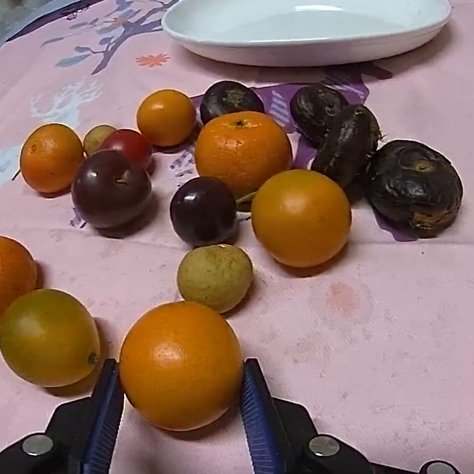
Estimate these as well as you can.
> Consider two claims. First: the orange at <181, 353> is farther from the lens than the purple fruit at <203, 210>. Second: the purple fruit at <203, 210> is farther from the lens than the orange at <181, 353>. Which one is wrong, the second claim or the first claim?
the first claim
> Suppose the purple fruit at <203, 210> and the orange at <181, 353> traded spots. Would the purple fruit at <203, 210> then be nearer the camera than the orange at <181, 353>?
yes
